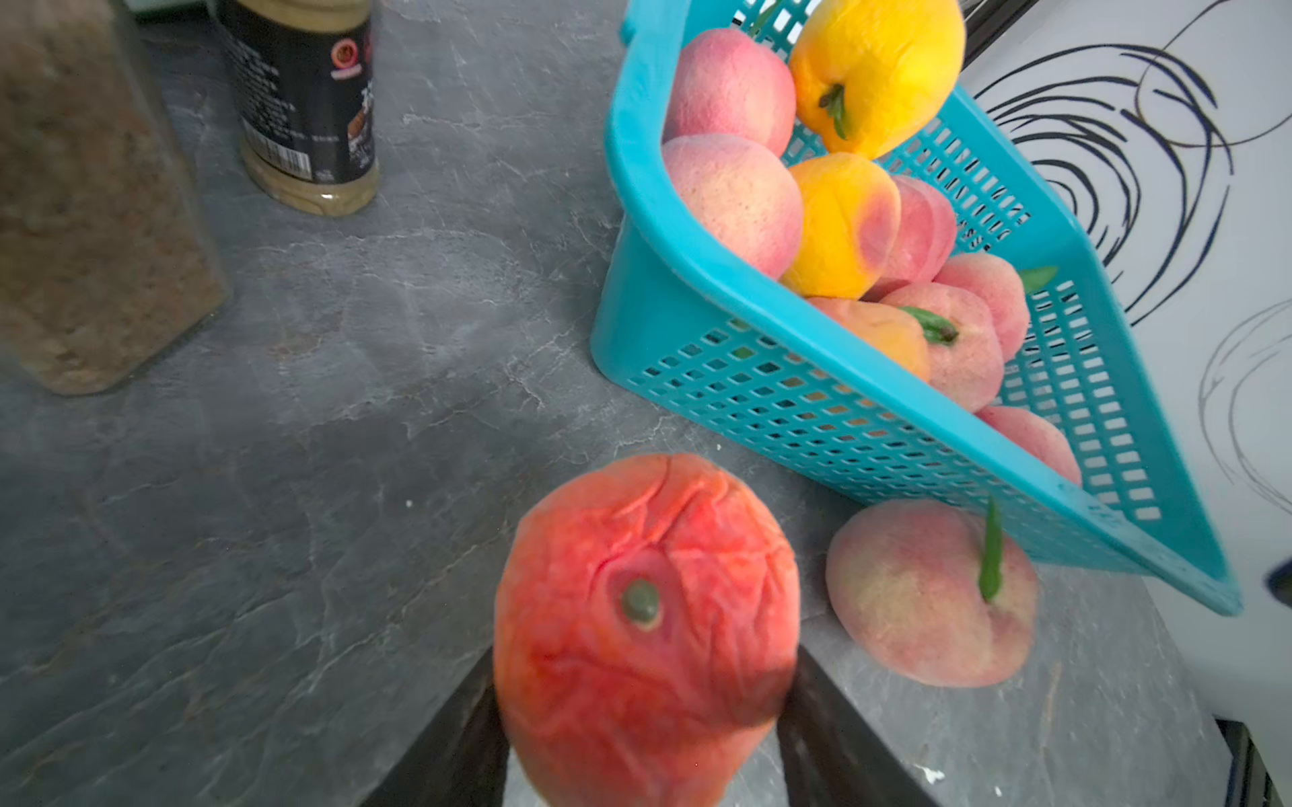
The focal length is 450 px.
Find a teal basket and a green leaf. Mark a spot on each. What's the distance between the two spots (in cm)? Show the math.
Teal basket: pixel (706, 337), depth ≈ 14.0 cm
Green leaf: pixel (993, 542), depth ≈ 17.6 cm
Difference across the image ≈ 13.7 cm
Depth difference = 17.6 − 14.0 = 3.6 cm
Total distance = √(difference across the image² + depth difference²) = √(13.7² + 3.6²) = 14.2 cm
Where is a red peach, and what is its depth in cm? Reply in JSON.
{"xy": [904, 561], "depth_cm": 18.0}
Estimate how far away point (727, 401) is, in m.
0.18
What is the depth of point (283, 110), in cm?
12.8
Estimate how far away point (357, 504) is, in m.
0.14
